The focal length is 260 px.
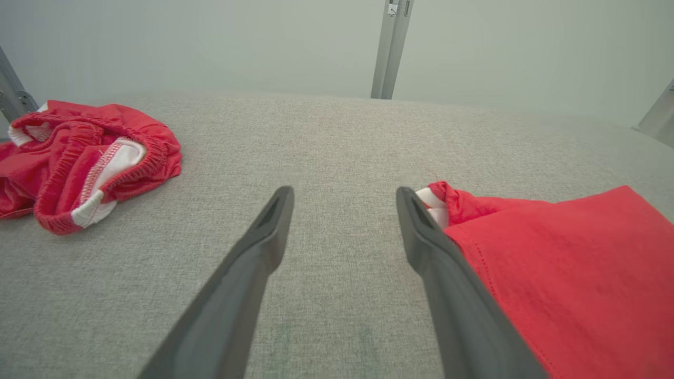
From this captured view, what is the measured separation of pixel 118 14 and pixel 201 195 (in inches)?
26.15

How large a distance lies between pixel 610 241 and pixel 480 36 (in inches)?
27.55

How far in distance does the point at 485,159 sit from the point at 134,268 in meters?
0.343

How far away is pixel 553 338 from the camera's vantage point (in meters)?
0.139

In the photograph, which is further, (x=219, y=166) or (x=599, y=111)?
(x=599, y=111)

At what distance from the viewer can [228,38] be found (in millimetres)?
628

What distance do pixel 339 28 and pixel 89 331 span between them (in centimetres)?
70.0

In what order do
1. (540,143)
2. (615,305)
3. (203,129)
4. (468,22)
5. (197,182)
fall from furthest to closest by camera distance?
(468,22) → (540,143) → (203,129) → (197,182) → (615,305)

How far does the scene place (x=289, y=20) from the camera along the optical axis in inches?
24.28

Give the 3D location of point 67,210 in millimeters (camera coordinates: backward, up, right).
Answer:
(-172, -20, -188)

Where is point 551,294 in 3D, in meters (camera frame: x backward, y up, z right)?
(-0.150, -0.068, 0.130)

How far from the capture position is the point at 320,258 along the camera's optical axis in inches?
7.28

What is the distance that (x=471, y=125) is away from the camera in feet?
1.220

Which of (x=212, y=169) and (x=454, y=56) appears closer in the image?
(x=212, y=169)

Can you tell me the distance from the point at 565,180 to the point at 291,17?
631 millimetres

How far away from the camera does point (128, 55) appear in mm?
629

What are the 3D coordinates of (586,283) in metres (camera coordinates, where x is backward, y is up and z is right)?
(-0.155, -0.065, 0.159)

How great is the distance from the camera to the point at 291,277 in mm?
174

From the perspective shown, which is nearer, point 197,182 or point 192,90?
point 197,182

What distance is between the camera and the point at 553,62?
0.732 metres

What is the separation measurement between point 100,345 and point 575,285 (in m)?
0.284

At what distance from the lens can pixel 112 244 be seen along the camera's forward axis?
17.9 centimetres

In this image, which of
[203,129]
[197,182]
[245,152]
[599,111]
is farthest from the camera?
[599,111]
